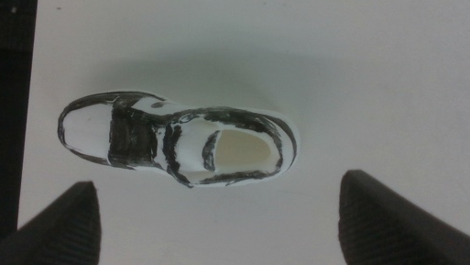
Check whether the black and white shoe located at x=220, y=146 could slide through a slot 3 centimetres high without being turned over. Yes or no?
no

